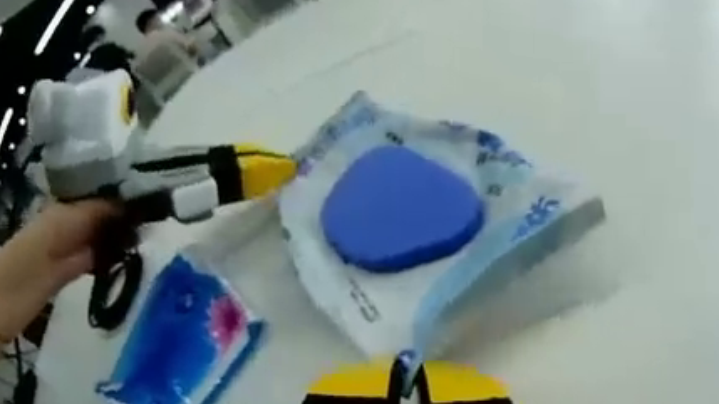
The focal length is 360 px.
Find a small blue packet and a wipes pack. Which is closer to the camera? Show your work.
Small blue packet: at (195, 334), depth ≈ 18.7 cm
Wipes pack: at (396, 312), depth ≈ 14.6 cm
Comparison: 14.6 < 18.7
Closer to the camera: wipes pack
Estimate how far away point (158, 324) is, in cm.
17.8
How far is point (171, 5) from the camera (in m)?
2.42
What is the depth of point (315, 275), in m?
0.18
